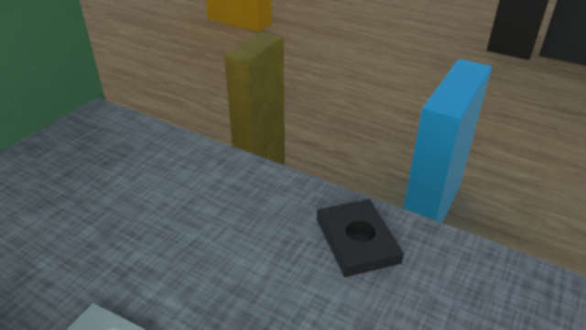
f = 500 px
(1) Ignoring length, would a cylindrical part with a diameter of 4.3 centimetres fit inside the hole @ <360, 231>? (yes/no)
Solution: no
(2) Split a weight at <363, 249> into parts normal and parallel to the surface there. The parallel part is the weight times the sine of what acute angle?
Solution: 0 deg
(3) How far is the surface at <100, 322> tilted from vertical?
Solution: 90 deg
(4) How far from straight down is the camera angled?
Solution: 52 deg
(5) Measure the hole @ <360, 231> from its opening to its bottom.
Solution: 1.1 centimetres
